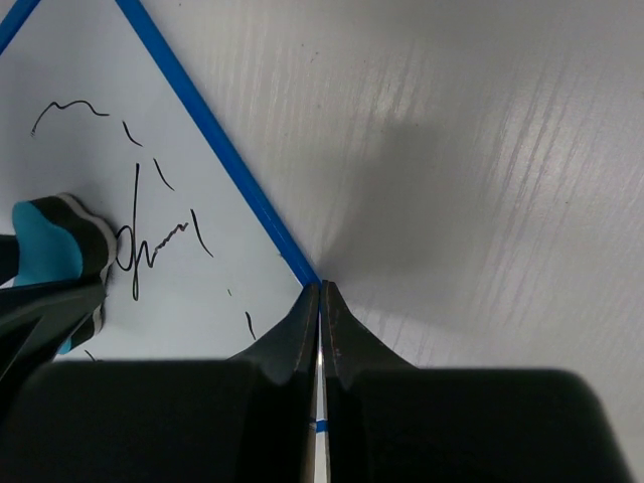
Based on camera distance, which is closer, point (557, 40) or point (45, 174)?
point (557, 40)

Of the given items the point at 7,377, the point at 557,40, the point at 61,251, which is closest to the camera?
the point at 557,40

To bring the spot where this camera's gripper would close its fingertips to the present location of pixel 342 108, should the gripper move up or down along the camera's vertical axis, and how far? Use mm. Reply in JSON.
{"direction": "up", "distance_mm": 62}

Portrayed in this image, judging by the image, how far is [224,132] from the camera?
14.0 cm

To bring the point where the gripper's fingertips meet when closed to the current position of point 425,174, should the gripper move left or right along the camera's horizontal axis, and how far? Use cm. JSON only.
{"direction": "right", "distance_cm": 3.4}

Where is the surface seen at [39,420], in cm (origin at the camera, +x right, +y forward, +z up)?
(-2.3, 3.1, -1.4)

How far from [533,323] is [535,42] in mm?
89

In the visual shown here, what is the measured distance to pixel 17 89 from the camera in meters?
0.158

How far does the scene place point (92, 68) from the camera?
14.5cm

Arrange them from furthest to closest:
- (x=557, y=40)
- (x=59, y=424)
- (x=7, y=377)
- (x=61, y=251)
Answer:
(x=61, y=251)
(x=7, y=377)
(x=557, y=40)
(x=59, y=424)

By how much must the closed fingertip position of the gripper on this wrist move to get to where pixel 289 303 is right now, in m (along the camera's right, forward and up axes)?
(-0.012, 0.010, -0.005)

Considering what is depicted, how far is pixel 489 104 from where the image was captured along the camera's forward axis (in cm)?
11.4

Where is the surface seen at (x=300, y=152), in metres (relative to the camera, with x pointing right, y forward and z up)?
(-0.008, 0.135, 0.032)

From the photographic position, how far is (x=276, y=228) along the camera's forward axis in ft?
0.486

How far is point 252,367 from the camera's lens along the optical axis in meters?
0.034

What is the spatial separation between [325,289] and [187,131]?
7.7 cm

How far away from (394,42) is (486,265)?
0.076m

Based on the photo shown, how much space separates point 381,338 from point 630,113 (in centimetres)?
10.6

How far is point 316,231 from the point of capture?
0.145 metres

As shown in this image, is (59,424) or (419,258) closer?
(59,424)

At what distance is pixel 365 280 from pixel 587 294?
0.240 ft

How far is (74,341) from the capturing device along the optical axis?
0.583 ft

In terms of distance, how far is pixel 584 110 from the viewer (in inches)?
4.25

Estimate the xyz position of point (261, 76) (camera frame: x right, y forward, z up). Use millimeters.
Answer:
(-21, 129, 56)

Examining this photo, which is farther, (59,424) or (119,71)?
(119,71)

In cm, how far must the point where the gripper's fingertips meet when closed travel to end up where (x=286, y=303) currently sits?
1.8

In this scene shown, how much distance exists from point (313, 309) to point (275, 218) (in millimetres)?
45
